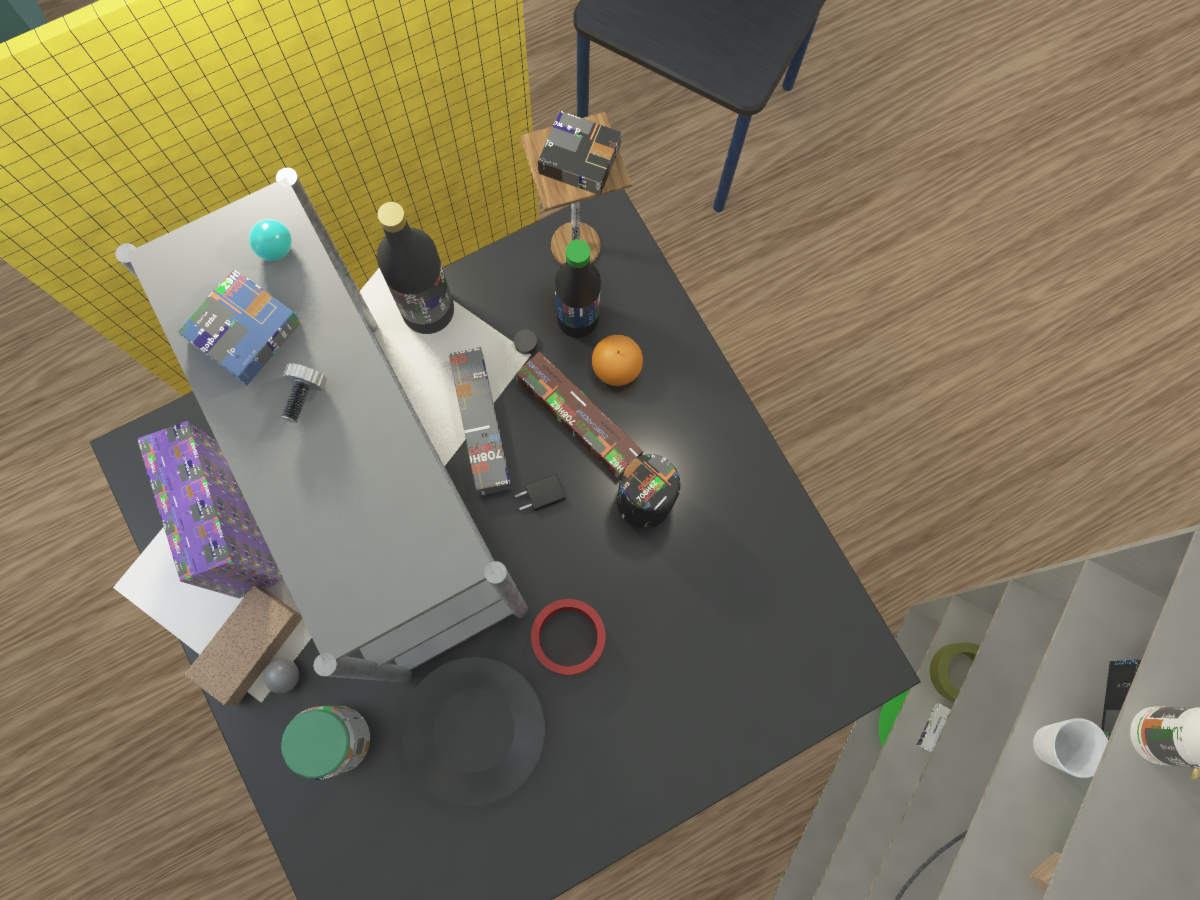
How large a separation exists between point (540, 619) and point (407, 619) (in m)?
0.407

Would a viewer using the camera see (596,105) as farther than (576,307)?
Yes

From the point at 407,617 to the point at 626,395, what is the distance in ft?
1.970

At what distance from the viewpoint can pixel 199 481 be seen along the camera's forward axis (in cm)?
120.3

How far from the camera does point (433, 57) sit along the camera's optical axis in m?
1.597

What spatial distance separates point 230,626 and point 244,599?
0.123ft

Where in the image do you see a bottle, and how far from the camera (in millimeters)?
[577, 292], 1330 millimeters

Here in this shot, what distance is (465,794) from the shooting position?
1318 mm

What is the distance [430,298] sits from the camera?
4.462 ft

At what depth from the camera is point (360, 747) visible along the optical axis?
1.285 metres

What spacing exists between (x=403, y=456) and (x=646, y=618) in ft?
1.720

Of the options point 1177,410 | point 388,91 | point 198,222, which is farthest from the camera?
point 1177,410

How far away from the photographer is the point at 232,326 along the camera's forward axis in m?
0.981

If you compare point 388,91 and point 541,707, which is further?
point 388,91

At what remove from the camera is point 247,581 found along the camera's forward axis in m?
1.306

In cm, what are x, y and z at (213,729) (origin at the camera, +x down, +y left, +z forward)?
(59.9, 82.9, 222.0)

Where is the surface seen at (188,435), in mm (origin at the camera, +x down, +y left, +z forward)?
(-17, 483, 1216)

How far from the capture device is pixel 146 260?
102.5cm
